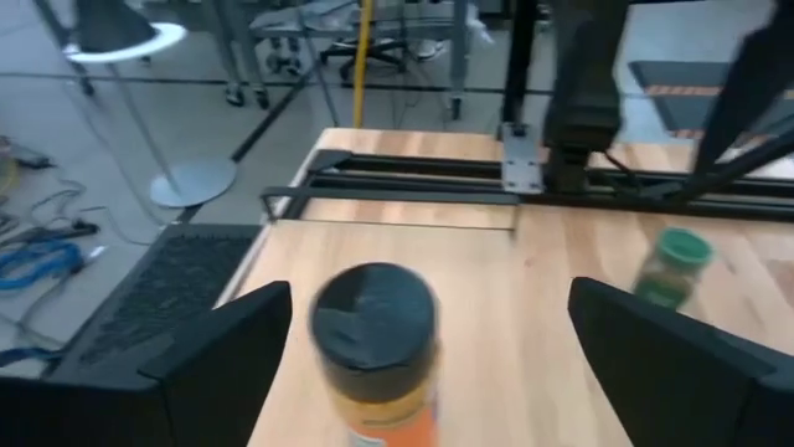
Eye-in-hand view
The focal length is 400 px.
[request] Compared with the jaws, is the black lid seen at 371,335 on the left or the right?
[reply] Left
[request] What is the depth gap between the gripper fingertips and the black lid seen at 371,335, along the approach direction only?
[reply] About 0.5 inches
